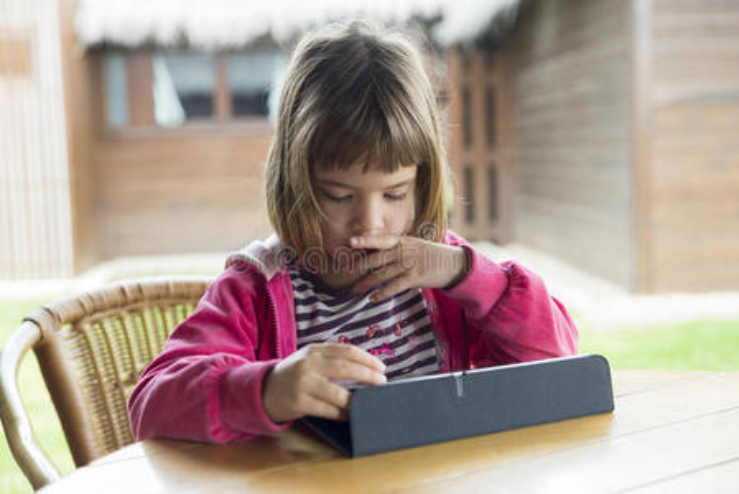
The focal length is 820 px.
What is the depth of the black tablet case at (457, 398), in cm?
101.3
